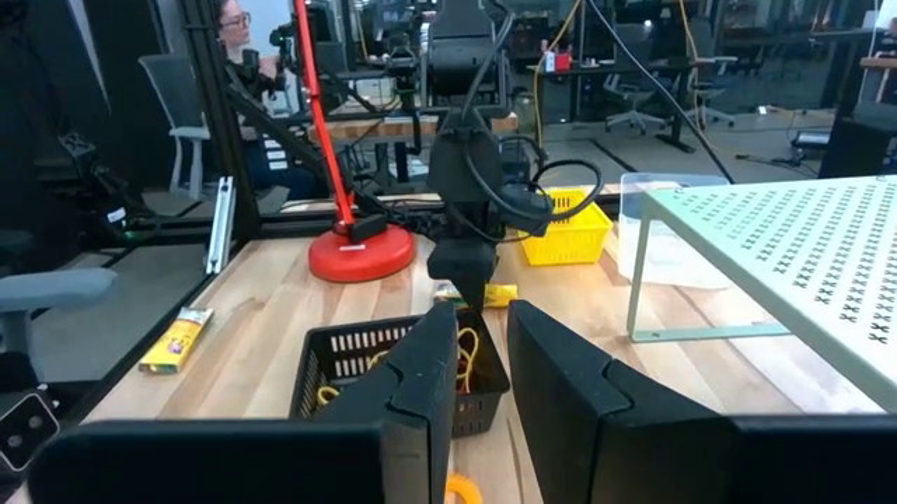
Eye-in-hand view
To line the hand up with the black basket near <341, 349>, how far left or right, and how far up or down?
Left 0.104 meters, then down 0.170 meters.
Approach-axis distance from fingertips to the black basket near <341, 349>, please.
About 0.253 meters.
